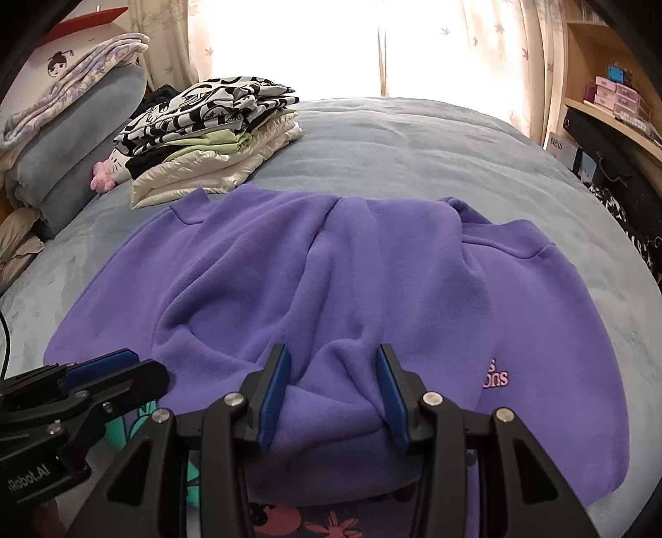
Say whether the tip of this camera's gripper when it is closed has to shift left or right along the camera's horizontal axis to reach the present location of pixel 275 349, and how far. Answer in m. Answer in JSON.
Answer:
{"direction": "left", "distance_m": 0.027}

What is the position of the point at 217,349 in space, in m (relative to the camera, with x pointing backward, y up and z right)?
(-0.127, -0.036, -0.063)

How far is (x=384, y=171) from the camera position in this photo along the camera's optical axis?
1.177 ft

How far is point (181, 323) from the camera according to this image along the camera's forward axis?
13.1cm

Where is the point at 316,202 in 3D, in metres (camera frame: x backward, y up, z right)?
(-0.202, 0.068, -0.013)

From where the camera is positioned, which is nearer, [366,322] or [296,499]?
[296,499]

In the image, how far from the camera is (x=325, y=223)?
19.1 centimetres

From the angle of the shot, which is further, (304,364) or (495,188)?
(495,188)

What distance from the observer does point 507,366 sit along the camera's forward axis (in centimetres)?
12.2

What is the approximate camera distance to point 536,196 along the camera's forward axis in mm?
313

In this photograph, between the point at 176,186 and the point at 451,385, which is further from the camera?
the point at 176,186

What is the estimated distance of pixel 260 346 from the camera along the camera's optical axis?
0.415ft

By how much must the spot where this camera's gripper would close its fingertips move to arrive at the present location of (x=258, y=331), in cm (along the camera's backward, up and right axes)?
(-0.6, 1.0, -4.2)

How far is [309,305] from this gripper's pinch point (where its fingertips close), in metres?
0.030

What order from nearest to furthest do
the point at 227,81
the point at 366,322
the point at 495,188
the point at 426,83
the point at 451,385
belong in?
the point at 451,385 < the point at 366,322 < the point at 495,188 < the point at 227,81 < the point at 426,83

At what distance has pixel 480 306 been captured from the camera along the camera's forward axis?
0.128 meters

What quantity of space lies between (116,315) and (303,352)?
0.191 meters

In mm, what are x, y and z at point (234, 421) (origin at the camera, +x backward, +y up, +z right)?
(-69, -44, -31)

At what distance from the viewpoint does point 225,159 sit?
32.5cm

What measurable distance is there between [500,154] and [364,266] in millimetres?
545

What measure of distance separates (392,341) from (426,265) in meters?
0.052

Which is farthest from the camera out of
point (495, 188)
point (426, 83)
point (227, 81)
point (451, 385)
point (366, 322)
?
point (426, 83)

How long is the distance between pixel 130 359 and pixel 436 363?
0.170 metres

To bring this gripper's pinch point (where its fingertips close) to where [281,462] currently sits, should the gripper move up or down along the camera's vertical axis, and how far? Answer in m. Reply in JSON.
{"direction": "down", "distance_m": 0.030}

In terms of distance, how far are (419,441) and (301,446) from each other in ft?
0.139

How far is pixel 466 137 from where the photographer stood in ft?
1.616

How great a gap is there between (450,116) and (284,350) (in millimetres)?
922
